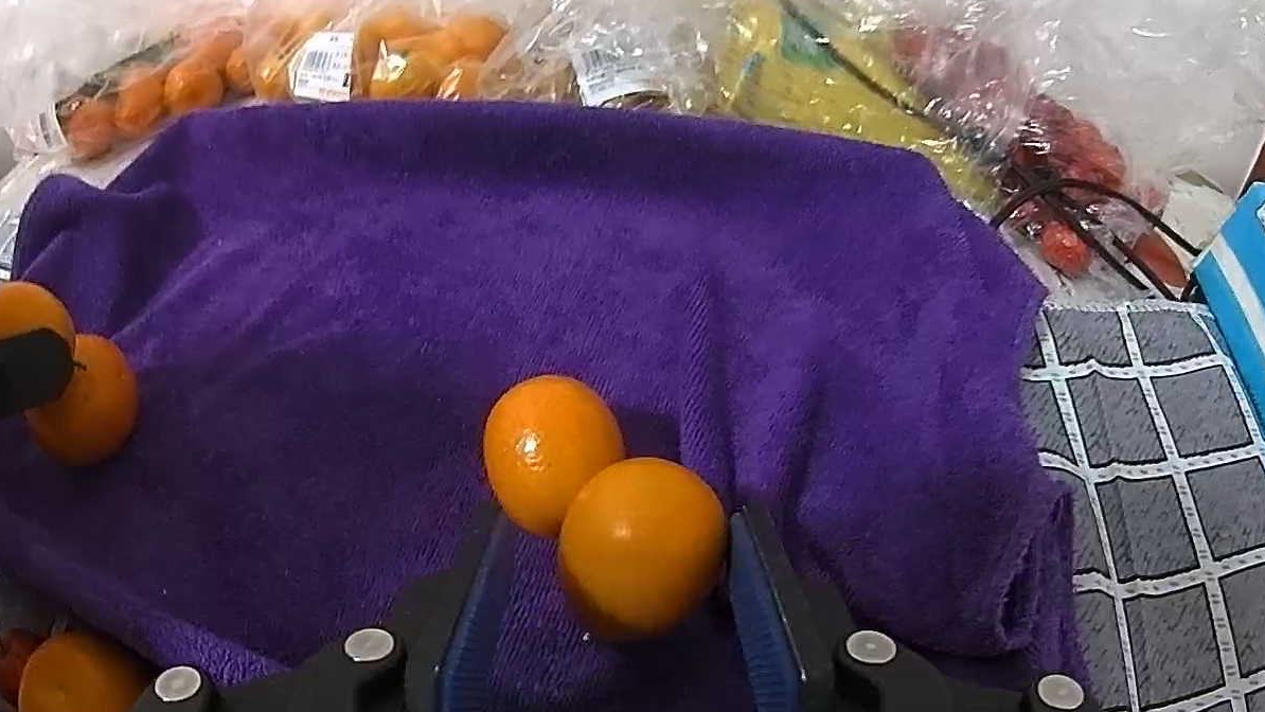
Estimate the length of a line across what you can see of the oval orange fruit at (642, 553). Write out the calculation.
Physical size ≈ 3.3 cm
Edge pixels: (642, 458), (642, 636)
Apparent size = 636 - 458 = 178 px
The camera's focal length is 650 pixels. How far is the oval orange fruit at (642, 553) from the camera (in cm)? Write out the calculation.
Distance = focal length × physical size / apparent size = 650 × 3.3 / 178 = 12.1 cm
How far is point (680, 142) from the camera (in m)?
0.220
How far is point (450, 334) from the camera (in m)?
0.195
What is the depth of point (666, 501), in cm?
11.4
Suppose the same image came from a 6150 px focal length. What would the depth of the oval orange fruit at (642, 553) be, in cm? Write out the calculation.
Distance = focal length × physical size / apparent size = 6150 × 3.3 / 178 = 114.0 cm
